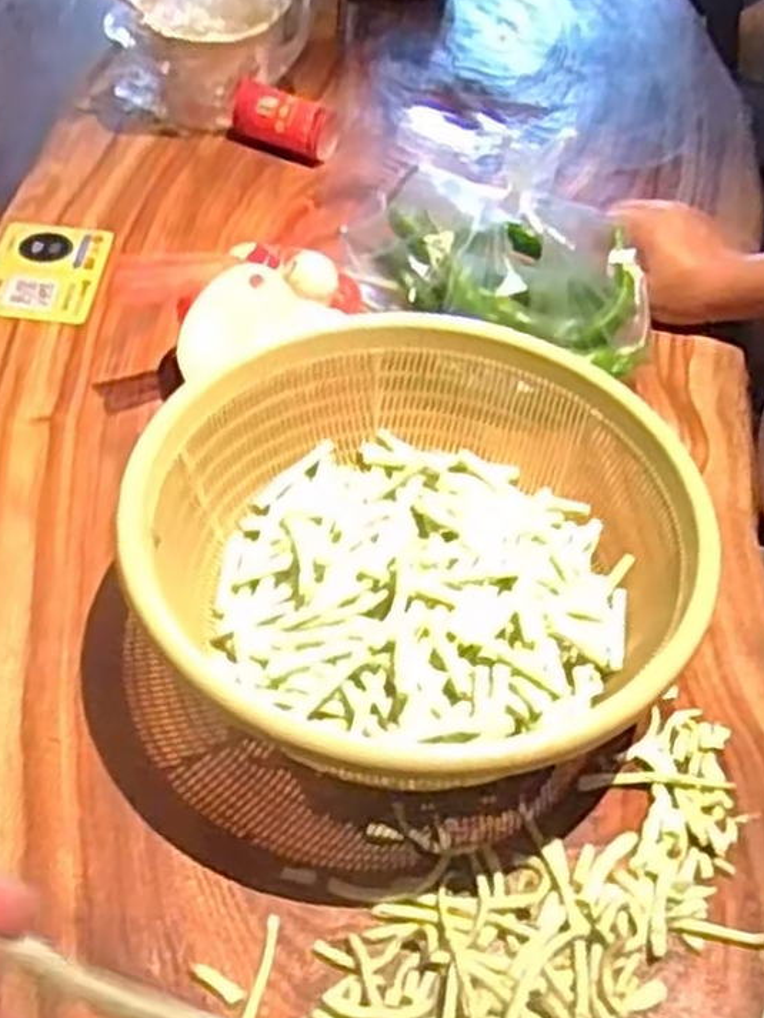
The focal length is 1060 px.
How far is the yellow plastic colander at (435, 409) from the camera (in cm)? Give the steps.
Edge pixels: (117, 553), (721, 553)
True size: about 35.2 cm
Size in the image = 721 - 117 = 604 px
Depth = focal length * true size / size in the image = 1060 * 35.2 / 604 = 61.8 cm
